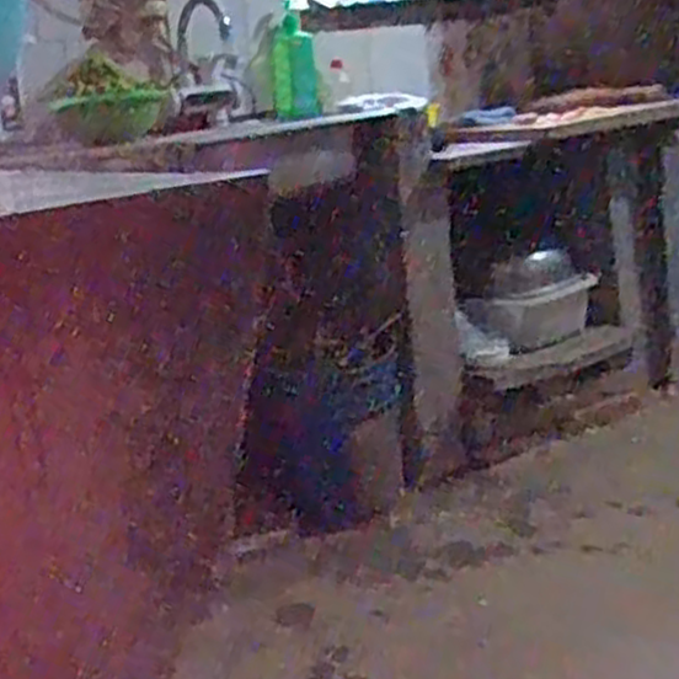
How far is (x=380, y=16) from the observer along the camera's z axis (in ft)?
6.38

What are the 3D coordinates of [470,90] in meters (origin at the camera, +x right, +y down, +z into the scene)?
(0.296, -0.568, 2.130)

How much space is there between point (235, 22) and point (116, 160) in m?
0.52

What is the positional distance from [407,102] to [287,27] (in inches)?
13.19

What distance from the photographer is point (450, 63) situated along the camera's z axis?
2070 mm

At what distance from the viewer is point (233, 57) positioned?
5.706 ft

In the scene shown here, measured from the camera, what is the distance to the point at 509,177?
1825 millimetres

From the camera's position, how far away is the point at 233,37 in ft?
5.65

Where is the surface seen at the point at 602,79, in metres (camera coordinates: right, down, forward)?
(0.628, -0.632, 2.296)

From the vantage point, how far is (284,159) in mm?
1663

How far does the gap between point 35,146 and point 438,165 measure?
0.73 m

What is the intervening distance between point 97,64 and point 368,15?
0.71 meters

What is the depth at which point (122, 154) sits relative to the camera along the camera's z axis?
145.5 centimetres

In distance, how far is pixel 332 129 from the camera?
1.63 m

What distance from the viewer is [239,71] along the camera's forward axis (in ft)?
5.90

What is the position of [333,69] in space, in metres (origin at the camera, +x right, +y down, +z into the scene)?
(-0.010, -0.575, 1.956)

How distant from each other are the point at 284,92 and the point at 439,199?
1.285ft
